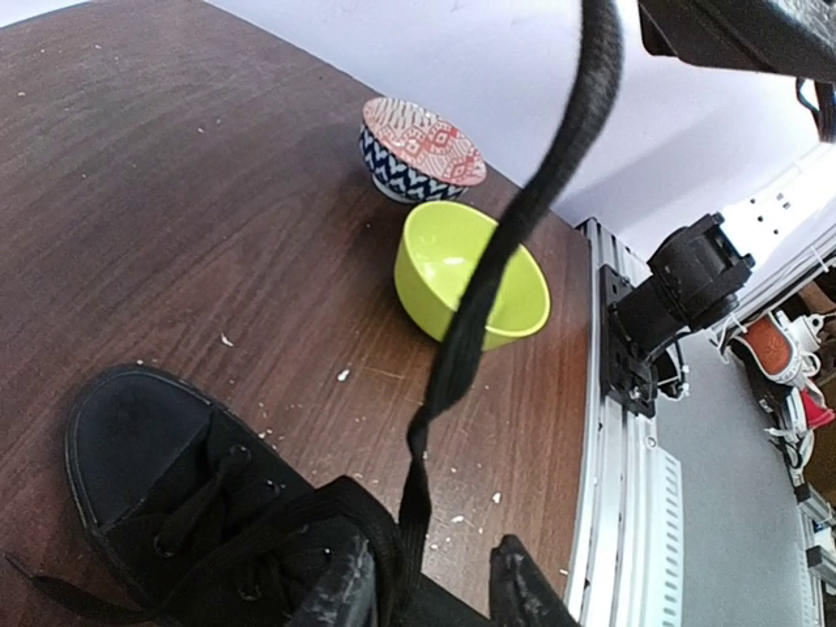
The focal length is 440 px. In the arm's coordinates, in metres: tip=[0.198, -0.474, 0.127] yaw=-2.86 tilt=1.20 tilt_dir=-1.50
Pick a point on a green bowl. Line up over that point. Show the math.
Green bowl: at (446, 238)
Going straight down, the gripper lands at: (312, 592)
Error right in the image ≈ 0.051 m
Error up in the image ≈ 0.239 m
Image right, in the arm's axes = (cos(yaw), sin(yaw)) = (cos(-2.86), sin(-2.86)) = (-0.961, -0.278)
Image up, in the arm's axes = (-sin(yaw), cos(yaw)) = (0.278, -0.961)
Move = error right × image right + error up × image up = 0.051 × (-0.961, -0.278) + 0.239 × (0.278, -0.961) = (0.017, -0.244) m
Goal = tip + move = (0.198, -0.474) + (0.017, -0.244) = (0.215, -0.718) m
Distance to move = √(0.017² + (-0.244)²) = 0.245 m
Lined up already (within 0.02 m)? 0.245 ≥ 0.02, so no
